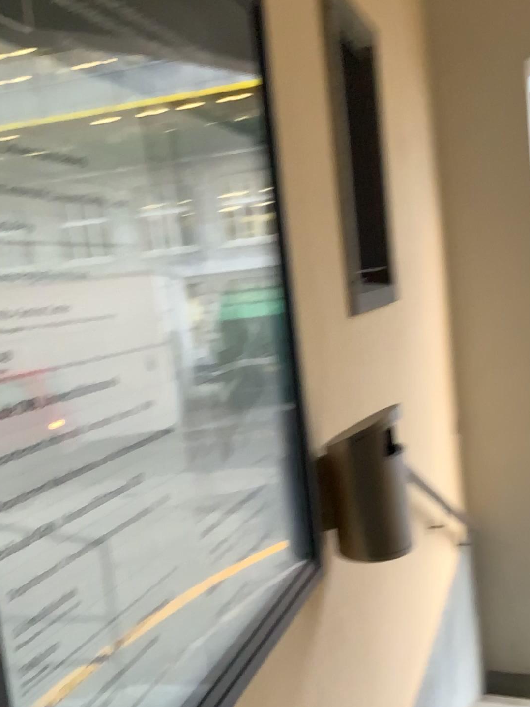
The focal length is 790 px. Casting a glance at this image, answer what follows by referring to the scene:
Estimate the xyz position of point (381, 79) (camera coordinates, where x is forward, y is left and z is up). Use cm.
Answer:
(284, -42, 98)

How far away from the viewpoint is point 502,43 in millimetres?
3801

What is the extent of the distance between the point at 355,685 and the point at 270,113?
140cm

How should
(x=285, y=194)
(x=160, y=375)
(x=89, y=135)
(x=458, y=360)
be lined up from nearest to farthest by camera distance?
1. (x=89, y=135)
2. (x=160, y=375)
3. (x=285, y=194)
4. (x=458, y=360)

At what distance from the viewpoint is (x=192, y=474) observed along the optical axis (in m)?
1.14

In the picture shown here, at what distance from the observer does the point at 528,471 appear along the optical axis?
158 inches

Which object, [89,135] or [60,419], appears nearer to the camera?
[60,419]

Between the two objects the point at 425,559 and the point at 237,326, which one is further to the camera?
the point at 425,559

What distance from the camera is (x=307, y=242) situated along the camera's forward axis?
1987 mm

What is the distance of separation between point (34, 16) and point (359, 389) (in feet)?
6.17

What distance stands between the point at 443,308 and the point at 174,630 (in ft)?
10.6

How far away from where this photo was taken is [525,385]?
13.0 ft

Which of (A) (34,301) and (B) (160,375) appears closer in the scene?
(A) (34,301)

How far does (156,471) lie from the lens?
3.37 ft

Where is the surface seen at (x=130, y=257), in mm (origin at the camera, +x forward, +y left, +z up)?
(1010, 171, 122)

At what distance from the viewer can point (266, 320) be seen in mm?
1485

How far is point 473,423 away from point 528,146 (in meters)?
1.40

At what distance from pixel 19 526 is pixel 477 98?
12.0 feet

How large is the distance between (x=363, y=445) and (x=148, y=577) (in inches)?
31.5

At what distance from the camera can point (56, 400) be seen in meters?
0.83

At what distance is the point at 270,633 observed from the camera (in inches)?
53.5

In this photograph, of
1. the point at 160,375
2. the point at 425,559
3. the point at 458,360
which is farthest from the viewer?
the point at 458,360

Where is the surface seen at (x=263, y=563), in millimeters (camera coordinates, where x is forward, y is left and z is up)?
(1386, 3, -370)
